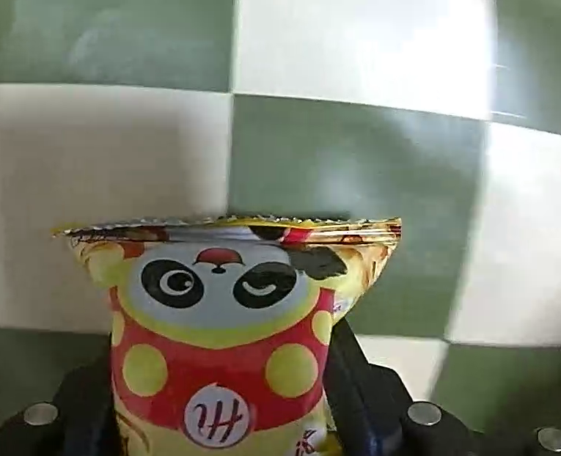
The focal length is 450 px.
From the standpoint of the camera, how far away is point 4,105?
105mm

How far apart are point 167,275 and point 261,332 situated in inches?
0.87

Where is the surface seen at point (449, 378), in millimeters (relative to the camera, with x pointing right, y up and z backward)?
(57, -50, -138)

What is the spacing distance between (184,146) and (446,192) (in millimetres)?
76

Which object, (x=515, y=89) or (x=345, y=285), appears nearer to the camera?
(x=345, y=285)

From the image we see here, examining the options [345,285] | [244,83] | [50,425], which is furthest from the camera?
[244,83]

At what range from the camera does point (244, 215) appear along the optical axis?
0.121 meters

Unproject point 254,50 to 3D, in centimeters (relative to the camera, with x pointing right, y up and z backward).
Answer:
(-0.6, 4.7, -11.4)

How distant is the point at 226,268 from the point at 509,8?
0.390 ft

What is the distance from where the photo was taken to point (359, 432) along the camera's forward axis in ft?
0.255

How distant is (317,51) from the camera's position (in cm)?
11.6

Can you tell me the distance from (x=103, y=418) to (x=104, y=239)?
4.1 cm

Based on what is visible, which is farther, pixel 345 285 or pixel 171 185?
pixel 171 185

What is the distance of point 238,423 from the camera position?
7.5 cm

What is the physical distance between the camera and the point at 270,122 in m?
0.118

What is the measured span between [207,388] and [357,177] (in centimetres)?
7.2

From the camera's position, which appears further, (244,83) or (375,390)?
(244,83)

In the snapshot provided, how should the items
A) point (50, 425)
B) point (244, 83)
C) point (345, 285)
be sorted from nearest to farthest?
point (50, 425)
point (345, 285)
point (244, 83)

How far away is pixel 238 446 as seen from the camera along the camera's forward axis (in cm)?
7.5

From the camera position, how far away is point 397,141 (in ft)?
0.402

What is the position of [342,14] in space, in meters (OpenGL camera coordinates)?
(0.018, 0.059, -0.114)

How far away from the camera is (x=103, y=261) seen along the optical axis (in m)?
0.091
